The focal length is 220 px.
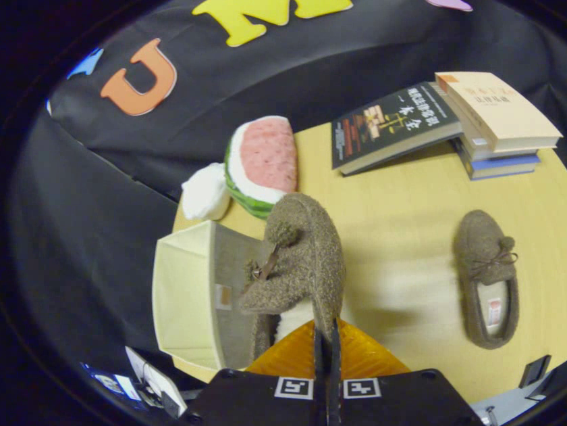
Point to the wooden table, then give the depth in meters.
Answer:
[412, 207], 0.338 meters

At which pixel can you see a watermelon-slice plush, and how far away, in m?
(263, 163), 0.416 m

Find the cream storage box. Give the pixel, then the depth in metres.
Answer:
(187, 295), 0.425 metres

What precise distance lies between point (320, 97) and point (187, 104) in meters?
0.443

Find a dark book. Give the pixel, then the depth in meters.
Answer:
(394,126), 0.336 meters

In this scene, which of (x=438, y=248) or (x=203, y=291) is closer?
(x=438, y=248)

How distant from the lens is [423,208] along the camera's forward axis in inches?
12.83

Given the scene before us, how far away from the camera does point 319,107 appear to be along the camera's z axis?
0.616 metres

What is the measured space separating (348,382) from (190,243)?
0.423 metres

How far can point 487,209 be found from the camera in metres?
0.253

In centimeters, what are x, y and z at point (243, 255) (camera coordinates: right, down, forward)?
(-7.0, 7.9, 35.8)

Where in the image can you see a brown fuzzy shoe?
(303, 261)

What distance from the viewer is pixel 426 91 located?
0.300m

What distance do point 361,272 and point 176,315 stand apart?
0.394 m

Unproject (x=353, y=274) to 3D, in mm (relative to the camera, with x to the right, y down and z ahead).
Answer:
(115, 120, 340)

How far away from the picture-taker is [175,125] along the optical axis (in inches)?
26.13

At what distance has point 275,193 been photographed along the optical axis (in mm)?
403

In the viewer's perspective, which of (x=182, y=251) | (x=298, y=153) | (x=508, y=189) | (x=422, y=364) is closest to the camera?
(x=422, y=364)

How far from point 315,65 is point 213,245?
581 millimetres

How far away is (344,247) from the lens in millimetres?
374

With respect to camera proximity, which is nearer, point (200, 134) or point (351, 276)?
point (351, 276)

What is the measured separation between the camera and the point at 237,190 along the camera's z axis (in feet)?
1.360
